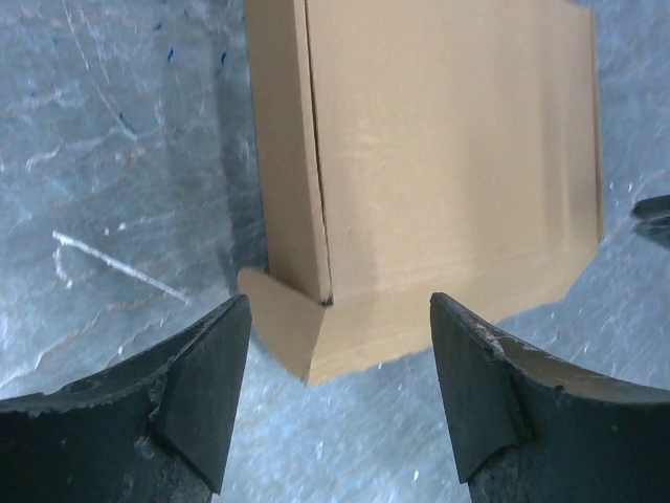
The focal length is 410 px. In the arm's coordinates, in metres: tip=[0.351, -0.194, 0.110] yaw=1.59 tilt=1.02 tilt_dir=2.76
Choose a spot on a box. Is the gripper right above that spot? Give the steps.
Box: at (440, 157)
Where the gripper would land: (260, 291)
Gap right in the picture: about 0.088 m
Gap up in the picture: about 0.072 m
Picture right, in the arm's axes = (cos(yaw), sin(yaw)) = (cos(1.59), sin(1.59)) = (-0.019, 1.000)
Picture up, in the arm's axes = (-sin(yaw), cos(yaw)) = (-1.000, -0.019)
Move = gap right * picture right + gap up * picture up = 0.088 * (-0.019, 1.000) + 0.072 * (-1.000, -0.019) = (-0.074, 0.087) m
Goal = tip + move = (0.351, -0.194) + (-0.074, 0.087) = (0.277, -0.107) m
Length of the move = sqrt((-0.074)^2 + 0.087^2) = 0.114 m
Lined up (within 0.02 m)? 0.114 >= 0.02, so no
